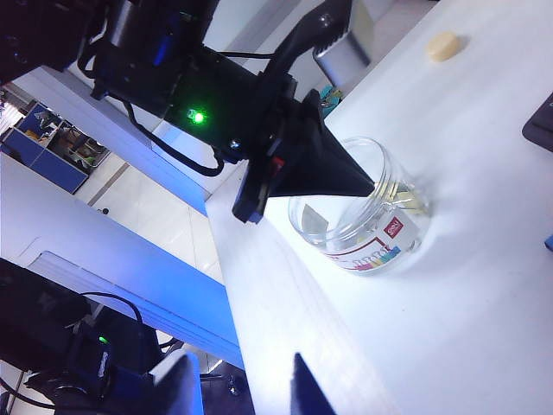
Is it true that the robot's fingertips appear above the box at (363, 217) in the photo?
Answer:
no
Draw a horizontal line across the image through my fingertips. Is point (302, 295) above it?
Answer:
yes
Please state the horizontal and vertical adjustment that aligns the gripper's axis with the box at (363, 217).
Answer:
6.6 cm right, 7.7 cm down
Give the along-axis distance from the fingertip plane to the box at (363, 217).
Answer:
about 18.2 cm
